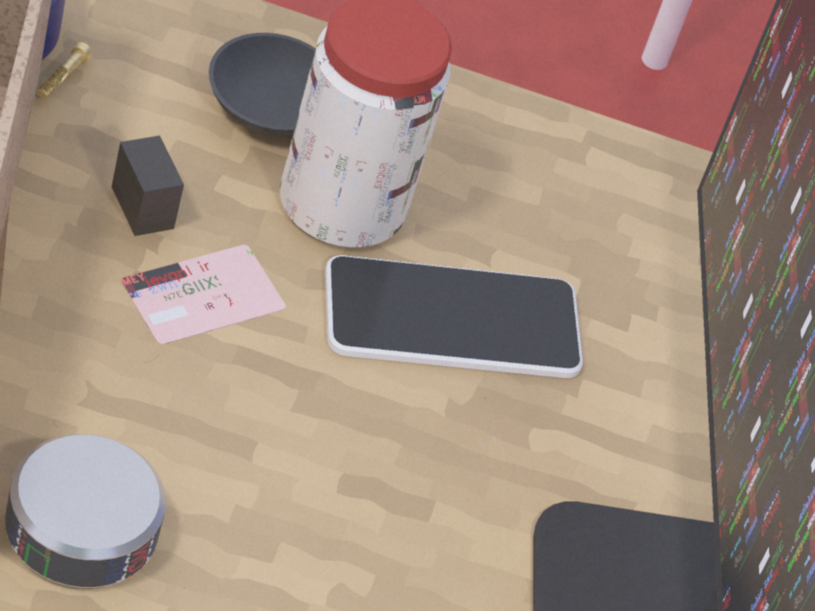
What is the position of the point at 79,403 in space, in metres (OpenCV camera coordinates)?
(-0.187, 0.056, 1.678)

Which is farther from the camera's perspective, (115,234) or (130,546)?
(115,234)

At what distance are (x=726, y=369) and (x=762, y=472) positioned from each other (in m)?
0.120

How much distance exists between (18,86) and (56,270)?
17.7 cm

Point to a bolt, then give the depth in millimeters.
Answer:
[65, 69], 1835 millimeters

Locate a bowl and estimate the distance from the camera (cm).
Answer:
[262,80], 187.3 cm

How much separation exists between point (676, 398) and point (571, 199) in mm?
165

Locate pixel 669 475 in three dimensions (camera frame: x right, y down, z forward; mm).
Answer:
(155, 101, 1735)

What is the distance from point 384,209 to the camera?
1774 millimetres

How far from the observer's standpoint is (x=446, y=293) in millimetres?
1781

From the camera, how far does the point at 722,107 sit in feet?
10.104

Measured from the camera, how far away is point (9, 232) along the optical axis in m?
1.750

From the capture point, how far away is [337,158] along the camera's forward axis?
1.739 meters

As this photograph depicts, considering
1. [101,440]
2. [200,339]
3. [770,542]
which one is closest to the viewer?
[770,542]

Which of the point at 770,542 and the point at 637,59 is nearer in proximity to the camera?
the point at 770,542

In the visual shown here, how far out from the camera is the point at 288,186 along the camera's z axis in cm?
179.0

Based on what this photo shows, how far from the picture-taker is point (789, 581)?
144.1 centimetres

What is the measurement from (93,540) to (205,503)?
0.311ft

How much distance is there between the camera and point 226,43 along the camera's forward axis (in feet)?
6.099
